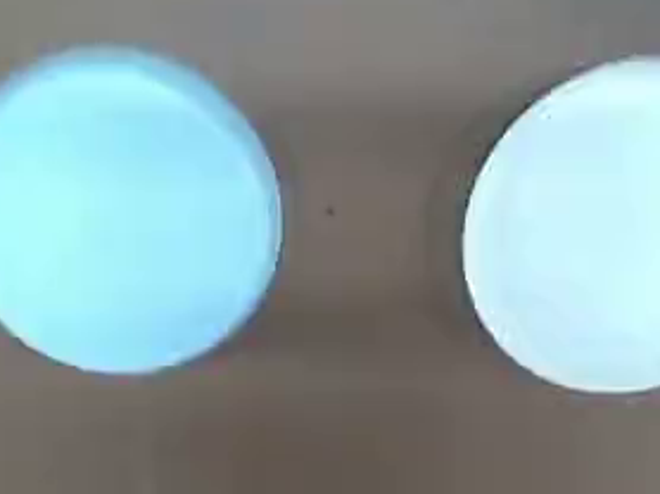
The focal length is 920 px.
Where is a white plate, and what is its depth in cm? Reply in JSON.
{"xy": [632, 233], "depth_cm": 49.4}
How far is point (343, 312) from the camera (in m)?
0.530
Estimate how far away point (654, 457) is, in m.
0.567
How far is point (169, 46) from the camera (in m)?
0.476
